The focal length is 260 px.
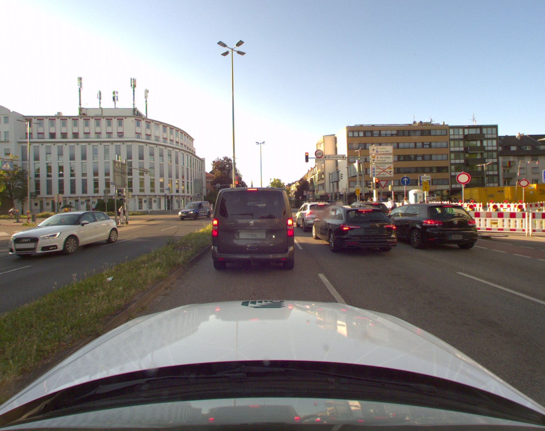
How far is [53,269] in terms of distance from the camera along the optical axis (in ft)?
20.6

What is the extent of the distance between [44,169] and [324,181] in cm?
6351

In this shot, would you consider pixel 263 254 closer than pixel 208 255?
Yes

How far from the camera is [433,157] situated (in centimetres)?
6121

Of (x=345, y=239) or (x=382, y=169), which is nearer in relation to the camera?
(x=345, y=239)

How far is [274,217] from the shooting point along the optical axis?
556 cm

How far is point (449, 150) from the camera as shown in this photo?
6131 centimetres

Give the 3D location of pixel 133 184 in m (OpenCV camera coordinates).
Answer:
(-30.61, -6.62, 55.59)

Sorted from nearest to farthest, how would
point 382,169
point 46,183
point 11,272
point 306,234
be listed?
point 11,272
point 306,234
point 382,169
point 46,183

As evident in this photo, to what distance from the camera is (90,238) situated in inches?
370

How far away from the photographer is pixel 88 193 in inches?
2141

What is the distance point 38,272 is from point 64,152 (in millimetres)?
63129

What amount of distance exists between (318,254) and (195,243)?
396 centimetres

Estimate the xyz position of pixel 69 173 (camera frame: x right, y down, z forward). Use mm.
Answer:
(-43971, -8999, 53940)

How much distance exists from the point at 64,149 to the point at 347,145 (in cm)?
6175

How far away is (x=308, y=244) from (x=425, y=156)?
63.1 metres

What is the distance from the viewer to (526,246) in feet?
29.8

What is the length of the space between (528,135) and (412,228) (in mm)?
87780

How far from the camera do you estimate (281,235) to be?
18.7 feet

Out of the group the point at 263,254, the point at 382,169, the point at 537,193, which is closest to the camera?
the point at 263,254

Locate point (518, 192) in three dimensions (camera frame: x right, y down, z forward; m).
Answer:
(32.15, -3.12, 36.18)

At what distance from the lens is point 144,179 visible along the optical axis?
5708 cm

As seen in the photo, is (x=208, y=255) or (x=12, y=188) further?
(x=12, y=188)
